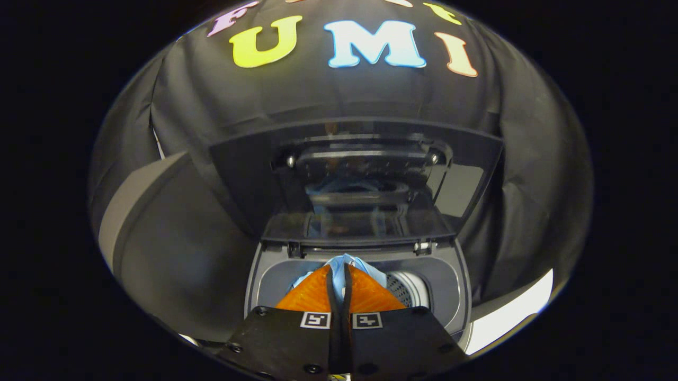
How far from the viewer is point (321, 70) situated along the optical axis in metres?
0.468

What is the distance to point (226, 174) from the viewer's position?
197 mm

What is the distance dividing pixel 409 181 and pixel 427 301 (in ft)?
0.852

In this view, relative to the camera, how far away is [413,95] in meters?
0.516

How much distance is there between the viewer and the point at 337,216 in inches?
9.96

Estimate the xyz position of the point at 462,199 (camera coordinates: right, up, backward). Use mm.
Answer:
(175, -2, -214)

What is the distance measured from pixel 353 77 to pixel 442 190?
579 millimetres

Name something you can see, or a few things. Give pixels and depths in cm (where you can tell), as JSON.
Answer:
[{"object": "washing machine", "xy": [450, 280], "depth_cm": 21.6}, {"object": "black cloth wall", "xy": [212, 106]}, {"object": "lid", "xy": [366, 185], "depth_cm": 20.8}]

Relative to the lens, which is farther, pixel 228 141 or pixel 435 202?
pixel 435 202

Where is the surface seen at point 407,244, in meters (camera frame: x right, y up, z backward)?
(0.110, -0.094, -0.279)

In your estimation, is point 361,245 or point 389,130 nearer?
point 389,130

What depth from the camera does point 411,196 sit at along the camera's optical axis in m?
0.217

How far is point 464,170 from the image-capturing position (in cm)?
18.0

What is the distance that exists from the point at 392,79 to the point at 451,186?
1.844 feet

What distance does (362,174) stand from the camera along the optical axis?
0.195 meters

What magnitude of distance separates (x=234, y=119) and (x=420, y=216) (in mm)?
790

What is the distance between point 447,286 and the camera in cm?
21.7

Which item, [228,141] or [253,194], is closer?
[228,141]
